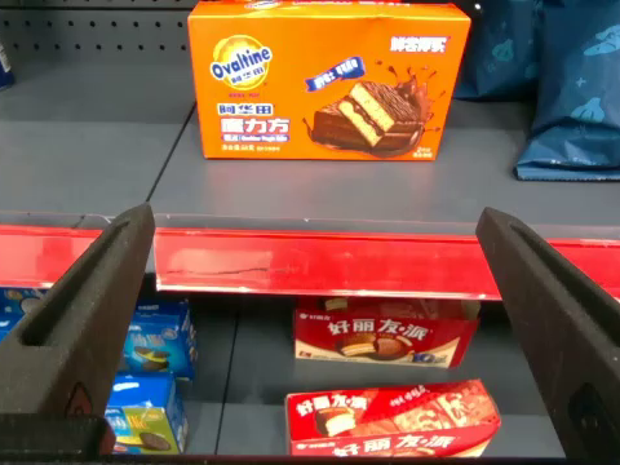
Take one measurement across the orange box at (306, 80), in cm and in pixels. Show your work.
Actual span ≈ 18.3 cm
Edges: (194, 80), (455, 80)
Span in the image = 455 − 194 = 261 px
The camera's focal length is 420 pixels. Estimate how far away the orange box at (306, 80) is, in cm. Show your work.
Distance = focal length × actual span / span in the image = 420 × 18.3 / 261 = 29.4 cm
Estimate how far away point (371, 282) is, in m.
0.277
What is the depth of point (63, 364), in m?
0.071
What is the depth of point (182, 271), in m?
0.276
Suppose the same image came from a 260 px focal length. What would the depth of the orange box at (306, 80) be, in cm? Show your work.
Distance = focal length × actual span / span in the image = 260 × 18.3 / 261 = 18.2 cm
